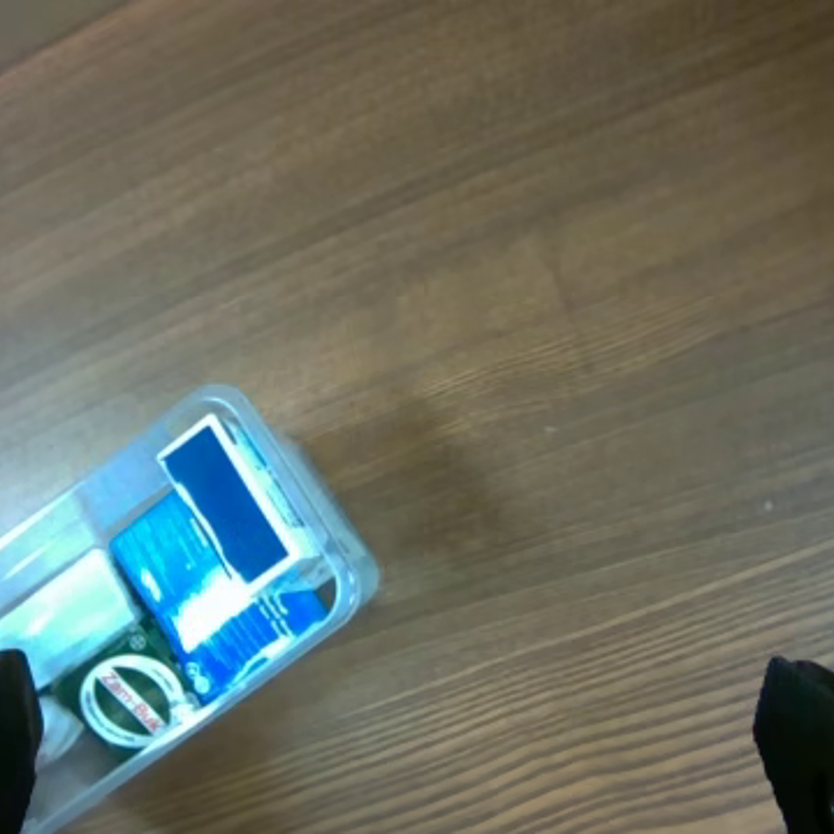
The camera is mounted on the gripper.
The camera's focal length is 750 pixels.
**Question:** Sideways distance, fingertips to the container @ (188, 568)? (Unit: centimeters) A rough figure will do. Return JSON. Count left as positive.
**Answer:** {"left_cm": 13}

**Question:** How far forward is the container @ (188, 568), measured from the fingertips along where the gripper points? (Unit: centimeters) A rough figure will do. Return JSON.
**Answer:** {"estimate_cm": 27}

